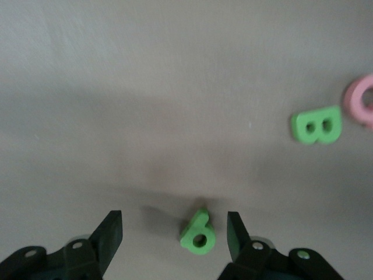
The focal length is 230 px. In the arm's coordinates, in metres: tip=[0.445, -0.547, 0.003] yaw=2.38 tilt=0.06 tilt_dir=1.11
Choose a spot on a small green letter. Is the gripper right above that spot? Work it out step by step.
Small green letter: at (198, 233)
Spot straight below the gripper: (174, 221)
Offset right in the picture: about 0.017 m
Offset up in the picture: about -0.005 m
Picture right, in the arm's axes = (cos(yaw), sin(yaw)) = (cos(2.38), sin(2.38)) = (-0.724, 0.690)
Picture up, in the arm's axes = (-sin(yaw), cos(yaw)) = (-0.690, -0.724)
Move = offset right * picture right + offset up * picture up = 0.017 * (-0.724, 0.690) + (-0.005) * (-0.690, -0.724) = (-0.009, 0.015) m
Goal = tip + move = (0.445, -0.547) + (-0.009, 0.015) = (0.436, -0.532) m
Distance to move = sqrt((-0.009)^2 + 0.015^2) = 0.017 m
Lined up (within 0.02 m)? 0.017 < 0.02, so yes
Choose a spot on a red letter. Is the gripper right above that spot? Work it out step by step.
Red letter: at (361, 107)
Spot straight below the gripper: (174, 221)
Offset right in the picture: about 0.130 m
Offset up in the picture: about 0.084 m
Picture right, in the arm's axes = (cos(yaw), sin(yaw)) = (cos(2.38), sin(2.38)) = (-0.724, 0.690)
Picture up, in the arm's axes = (-sin(yaw), cos(yaw)) = (-0.690, -0.724)
Move = offset right * picture right + offset up * picture up = 0.130 * (-0.724, 0.690) + 0.084 * (-0.690, -0.724) = (-0.152, 0.029) m
Goal = tip + move = (0.445, -0.547) + (-0.152, 0.029) = (0.293, -0.518) m
Distance to move = sqrt((-0.152)^2 + 0.029^2) = 0.155 m
Lined up (within 0.02 m)? 0.155 >= 0.02, so no
